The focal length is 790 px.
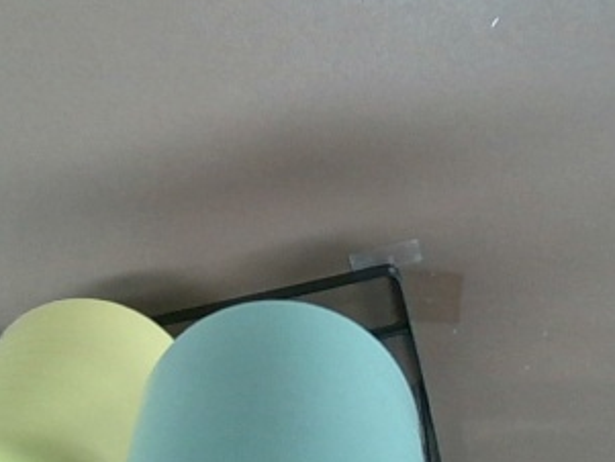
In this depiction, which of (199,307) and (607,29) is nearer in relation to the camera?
(607,29)

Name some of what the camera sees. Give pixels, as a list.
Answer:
- rack [417,379]

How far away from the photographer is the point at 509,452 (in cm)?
35.8

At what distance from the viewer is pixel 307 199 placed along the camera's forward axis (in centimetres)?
33.7

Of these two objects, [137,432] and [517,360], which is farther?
[517,360]

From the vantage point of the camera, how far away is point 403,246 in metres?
0.339

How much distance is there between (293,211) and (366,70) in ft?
0.216

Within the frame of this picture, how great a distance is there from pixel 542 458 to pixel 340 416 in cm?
23.2

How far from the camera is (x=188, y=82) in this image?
329 millimetres

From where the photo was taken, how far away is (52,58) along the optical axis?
0.330 metres

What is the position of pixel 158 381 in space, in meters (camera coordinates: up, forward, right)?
(-0.036, 0.190, -0.036)

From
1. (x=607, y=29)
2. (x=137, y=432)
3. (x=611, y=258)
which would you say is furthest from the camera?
(x=611, y=258)

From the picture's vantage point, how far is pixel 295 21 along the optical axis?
320 mm

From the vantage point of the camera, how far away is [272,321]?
0.617 ft

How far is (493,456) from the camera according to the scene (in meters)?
0.359

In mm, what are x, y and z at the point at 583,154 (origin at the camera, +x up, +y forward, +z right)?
(31, 325, 114)

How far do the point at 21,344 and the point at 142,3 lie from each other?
0.486ft

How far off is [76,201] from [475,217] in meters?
0.170
